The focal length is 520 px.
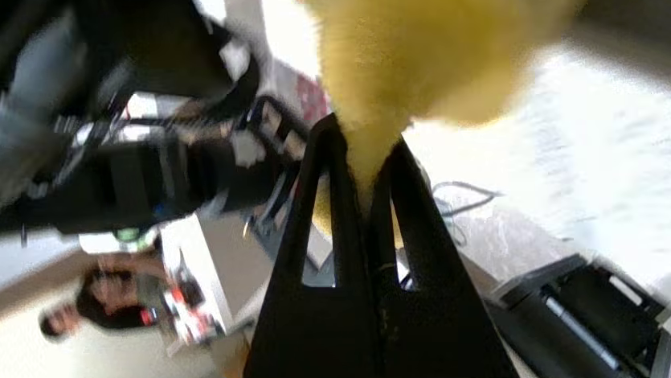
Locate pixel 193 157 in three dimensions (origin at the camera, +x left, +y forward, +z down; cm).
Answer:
(13.8, 49.2, -3.0)

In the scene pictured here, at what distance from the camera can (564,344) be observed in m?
0.49

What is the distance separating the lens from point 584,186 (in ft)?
0.78

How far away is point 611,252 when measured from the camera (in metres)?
0.24

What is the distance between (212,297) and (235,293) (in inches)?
4.04

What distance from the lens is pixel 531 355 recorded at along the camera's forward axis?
43.6 cm

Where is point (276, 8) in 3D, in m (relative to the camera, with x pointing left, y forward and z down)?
(0.048, 0.402, -0.143)

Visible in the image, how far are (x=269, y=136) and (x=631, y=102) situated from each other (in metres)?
0.40

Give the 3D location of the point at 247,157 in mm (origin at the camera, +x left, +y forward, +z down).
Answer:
(90, 522, -32)

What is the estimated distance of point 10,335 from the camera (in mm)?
3517

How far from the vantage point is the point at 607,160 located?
221mm

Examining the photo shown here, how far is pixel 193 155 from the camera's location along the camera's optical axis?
19.40 inches

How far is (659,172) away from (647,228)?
1.13 inches

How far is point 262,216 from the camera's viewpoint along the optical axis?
56.4 centimetres

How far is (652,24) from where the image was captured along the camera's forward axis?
206 mm

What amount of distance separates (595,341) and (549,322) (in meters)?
0.08

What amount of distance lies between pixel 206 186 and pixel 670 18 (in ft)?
1.29
